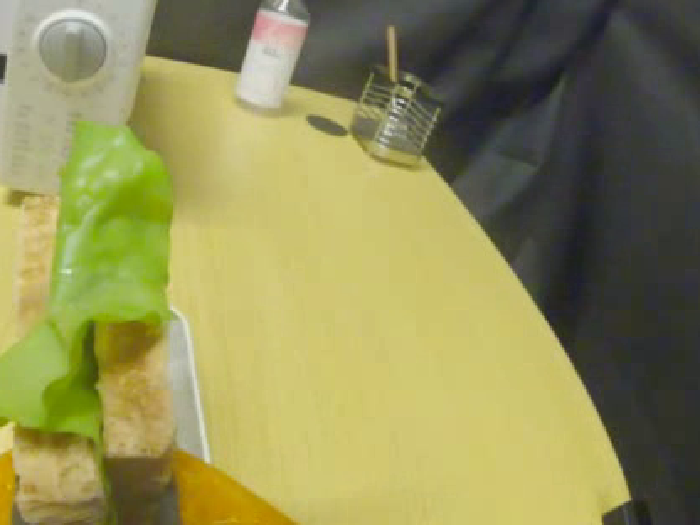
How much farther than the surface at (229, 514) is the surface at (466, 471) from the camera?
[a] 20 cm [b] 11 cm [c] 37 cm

a

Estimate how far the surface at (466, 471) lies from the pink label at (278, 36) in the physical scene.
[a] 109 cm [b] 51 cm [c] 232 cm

b

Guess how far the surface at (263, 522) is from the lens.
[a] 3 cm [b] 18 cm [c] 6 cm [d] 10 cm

d

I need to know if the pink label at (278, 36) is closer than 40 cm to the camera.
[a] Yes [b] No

b

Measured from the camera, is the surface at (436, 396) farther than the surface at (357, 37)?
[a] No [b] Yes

a

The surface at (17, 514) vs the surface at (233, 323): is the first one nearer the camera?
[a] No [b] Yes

b

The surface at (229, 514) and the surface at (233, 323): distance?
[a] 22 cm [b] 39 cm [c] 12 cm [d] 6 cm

a

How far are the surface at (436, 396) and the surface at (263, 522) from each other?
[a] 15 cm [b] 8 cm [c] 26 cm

c

